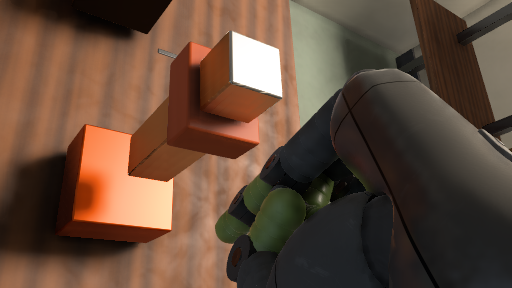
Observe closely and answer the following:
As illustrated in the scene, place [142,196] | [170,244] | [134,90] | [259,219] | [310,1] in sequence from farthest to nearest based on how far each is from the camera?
[310,1]
[134,90]
[170,244]
[142,196]
[259,219]

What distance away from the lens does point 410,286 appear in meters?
0.080

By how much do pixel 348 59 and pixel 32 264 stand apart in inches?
85.72

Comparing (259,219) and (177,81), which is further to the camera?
(177,81)

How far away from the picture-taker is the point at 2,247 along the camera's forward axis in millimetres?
378

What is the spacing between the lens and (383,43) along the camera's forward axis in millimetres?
2617

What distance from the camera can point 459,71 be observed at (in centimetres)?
198.8

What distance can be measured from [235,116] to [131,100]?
28.0cm

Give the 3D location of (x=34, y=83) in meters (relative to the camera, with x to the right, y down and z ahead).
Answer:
(-0.227, -0.062, 0.446)

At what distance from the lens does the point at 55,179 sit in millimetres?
424

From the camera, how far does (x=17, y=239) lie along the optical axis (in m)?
0.387

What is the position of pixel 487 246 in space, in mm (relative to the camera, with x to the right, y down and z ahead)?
(39, 17, 73)

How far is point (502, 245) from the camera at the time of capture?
71mm

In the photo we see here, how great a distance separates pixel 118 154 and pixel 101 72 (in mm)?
140

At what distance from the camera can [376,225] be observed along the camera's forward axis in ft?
0.312

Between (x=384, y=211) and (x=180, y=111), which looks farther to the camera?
(x=180, y=111)

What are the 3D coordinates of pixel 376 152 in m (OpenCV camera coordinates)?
(0.030, 0.002, 0.107)

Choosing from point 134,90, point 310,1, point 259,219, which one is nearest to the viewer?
point 259,219

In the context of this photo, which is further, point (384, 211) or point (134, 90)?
point (134, 90)

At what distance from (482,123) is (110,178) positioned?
1.919 m

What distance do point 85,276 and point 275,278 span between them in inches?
13.80

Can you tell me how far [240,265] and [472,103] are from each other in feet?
6.739

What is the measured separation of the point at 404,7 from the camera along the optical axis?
233.5 centimetres
